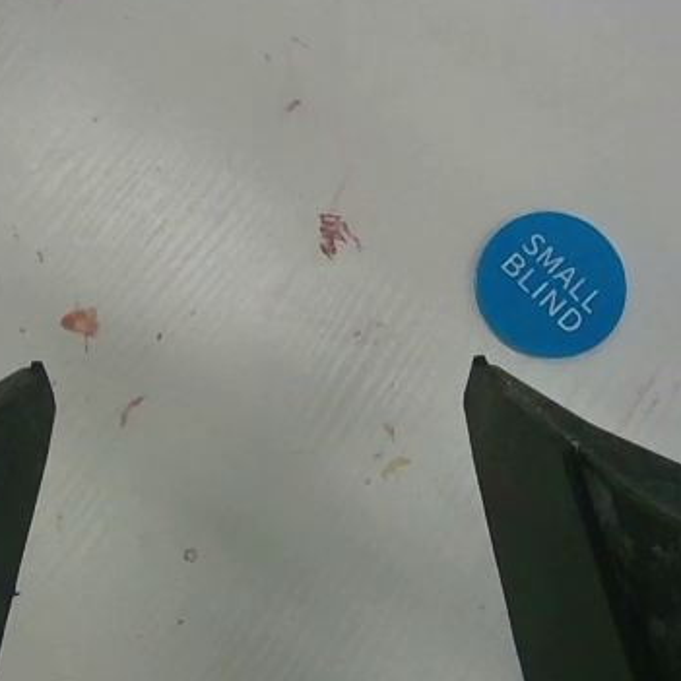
Prompt: Tell me the distance between the camera and the blue disc at (551, 284).
a) 12.2 centimeters b) 25.7 centimeters
Response: b

Prompt: What width must the gripper clear to close on the blue disc at (551, 284)?
a) 7.6 centimeters b) 5.0 centimeters c) 11.5 centimeters d) 17.5 centimeters
Response: b

